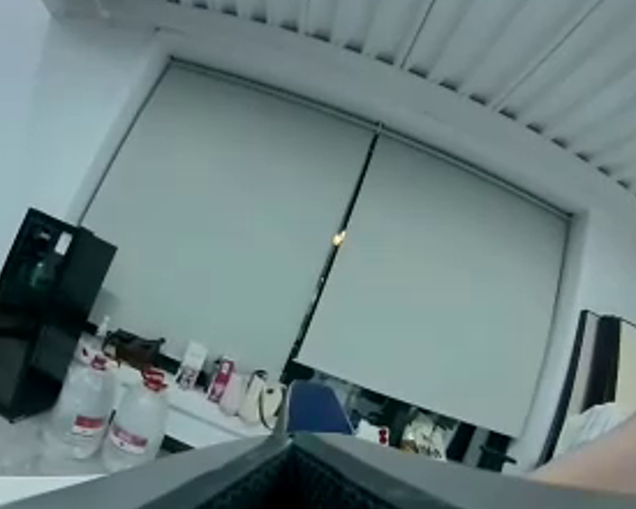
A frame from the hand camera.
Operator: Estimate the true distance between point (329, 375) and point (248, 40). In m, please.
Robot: roughly 2.542 m
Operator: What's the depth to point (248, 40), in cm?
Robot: It's 238.2 cm away.
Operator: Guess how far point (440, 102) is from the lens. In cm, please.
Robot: Roughly 245.2 cm.
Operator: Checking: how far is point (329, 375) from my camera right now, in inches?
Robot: Estimated at 92.6 in.
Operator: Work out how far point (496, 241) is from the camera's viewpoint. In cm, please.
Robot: 263.4 cm or so.
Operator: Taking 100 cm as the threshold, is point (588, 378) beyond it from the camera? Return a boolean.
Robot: true
